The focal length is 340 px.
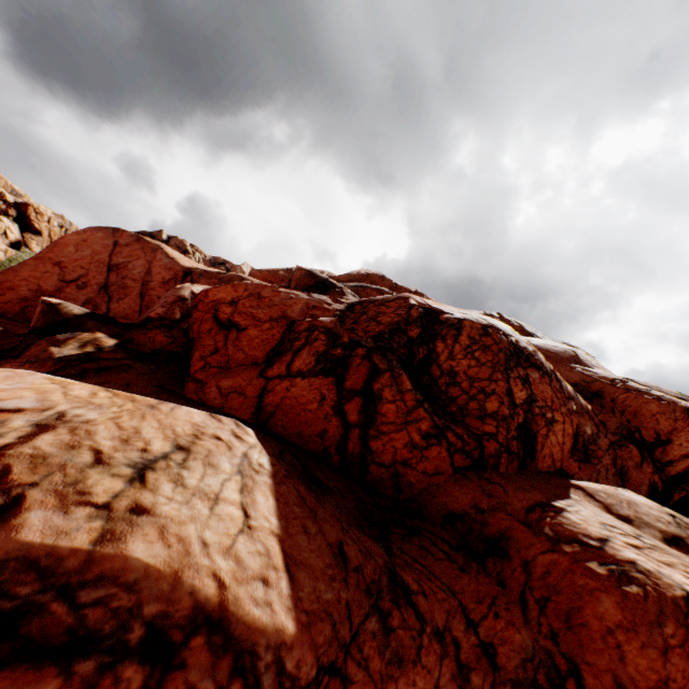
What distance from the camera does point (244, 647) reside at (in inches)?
181

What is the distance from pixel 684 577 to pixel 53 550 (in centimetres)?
1294

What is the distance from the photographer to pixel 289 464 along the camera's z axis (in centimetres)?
809

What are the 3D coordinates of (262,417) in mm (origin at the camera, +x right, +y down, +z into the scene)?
(-3014, 2660, 12609)

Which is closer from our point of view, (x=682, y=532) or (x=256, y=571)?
(x=256, y=571)

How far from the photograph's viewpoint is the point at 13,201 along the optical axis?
49156mm

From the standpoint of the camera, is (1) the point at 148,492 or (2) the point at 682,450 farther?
(2) the point at 682,450

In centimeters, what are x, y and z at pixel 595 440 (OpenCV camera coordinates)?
(1280, 491, 1755)

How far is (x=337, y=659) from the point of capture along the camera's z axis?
18.4 ft

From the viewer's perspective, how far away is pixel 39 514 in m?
4.18

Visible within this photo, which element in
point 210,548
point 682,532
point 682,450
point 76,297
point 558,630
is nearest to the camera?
point 210,548

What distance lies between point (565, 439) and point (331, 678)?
1358 cm

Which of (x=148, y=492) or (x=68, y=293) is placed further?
(x=68, y=293)

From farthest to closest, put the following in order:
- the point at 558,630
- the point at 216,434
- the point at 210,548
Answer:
the point at 558,630, the point at 216,434, the point at 210,548

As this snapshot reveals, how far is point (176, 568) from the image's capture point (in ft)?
14.7

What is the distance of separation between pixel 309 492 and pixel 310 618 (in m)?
2.51

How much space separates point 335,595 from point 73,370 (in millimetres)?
11701

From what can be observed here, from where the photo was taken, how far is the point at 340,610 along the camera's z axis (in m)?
5.87

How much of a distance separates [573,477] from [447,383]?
6987 mm

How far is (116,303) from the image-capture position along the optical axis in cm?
2577

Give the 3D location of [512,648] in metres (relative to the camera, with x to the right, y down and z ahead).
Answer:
(3.80, 6.85, 7.76)

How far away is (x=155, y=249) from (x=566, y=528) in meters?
31.8

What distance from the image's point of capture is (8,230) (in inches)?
1801
